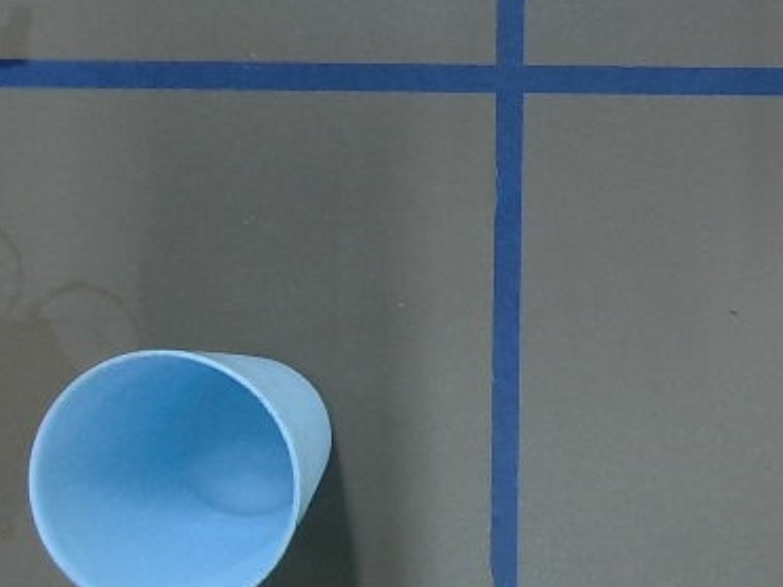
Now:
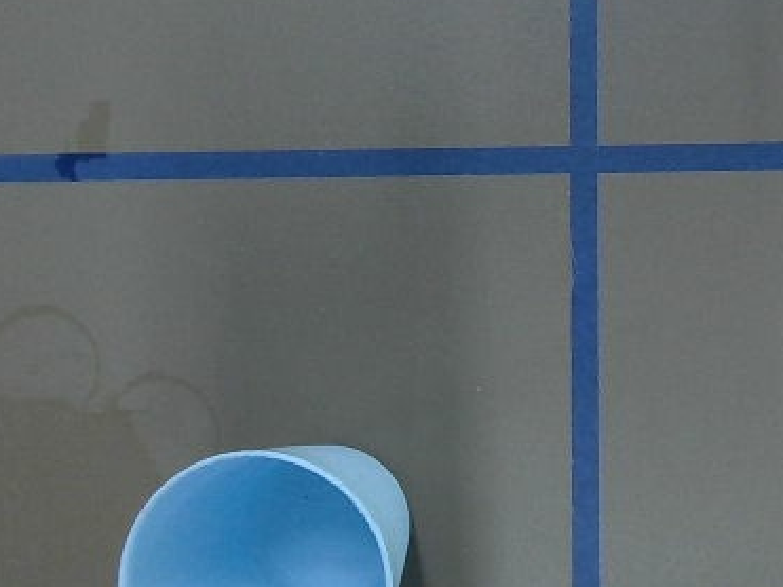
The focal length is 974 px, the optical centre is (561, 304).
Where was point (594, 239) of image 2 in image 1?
[518, 158]
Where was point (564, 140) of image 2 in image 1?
[491, 59]
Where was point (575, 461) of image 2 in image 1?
[495, 377]
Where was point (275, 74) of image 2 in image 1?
out of view
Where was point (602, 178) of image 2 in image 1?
[528, 98]
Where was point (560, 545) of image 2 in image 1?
[479, 460]
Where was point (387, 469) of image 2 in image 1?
[308, 383]
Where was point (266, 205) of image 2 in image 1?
[190, 117]
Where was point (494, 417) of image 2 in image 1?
[416, 332]
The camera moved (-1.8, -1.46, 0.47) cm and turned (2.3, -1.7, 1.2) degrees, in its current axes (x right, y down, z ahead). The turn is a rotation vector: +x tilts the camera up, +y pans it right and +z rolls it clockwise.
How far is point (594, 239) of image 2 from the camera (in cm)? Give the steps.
Match in image 1: (518, 158)
Lens distortion: small
Without the rotation = (518, 158) rotated by (-2.3, 1.7, -1.2) degrees = (544, 198)
Disparity in x = 544 - 594 = -50 px
Pixels from centre = 544 - 561 = -17 px
Depth = (focal length * move right - pixels from centre * move ahead) / disparity = (974 * (-1.8) - (-17) * 0.47) / (-50) = (-1753.2 - (-7.99)) / (-50) = -1745.21 / (-50) = 34.9 cm
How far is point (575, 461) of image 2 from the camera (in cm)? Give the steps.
Match in image 1: (495, 377)
Lens distortion: small
Without the rotation = (495, 377) rotated by (-2.3, 1.7, -1.2) degrees = (526, 417)
Disparity in x = 526 - 575 = -49 px
Pixels from centre = 526 - 561 = -35 px
Depth = (focal length * move right - pixels from centre * move ahead) / disparity = (974 * (-1.8) - (-35) * 0.47) / (-49) = (-1753.2 - (-16.45)) / (-49) = -1736.75 / (-49) = 35.4 cm
